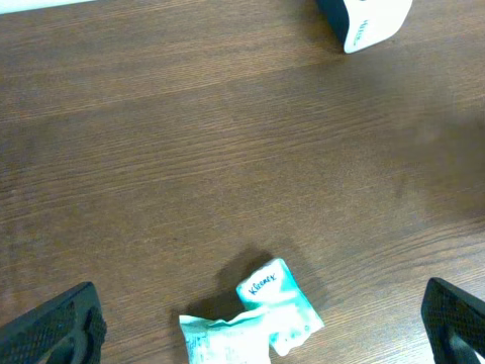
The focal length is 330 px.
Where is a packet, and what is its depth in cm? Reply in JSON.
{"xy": [268, 289], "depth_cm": 30.6}
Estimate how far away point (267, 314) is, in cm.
30.0
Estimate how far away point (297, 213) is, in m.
0.357
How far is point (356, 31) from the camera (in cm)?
38.6
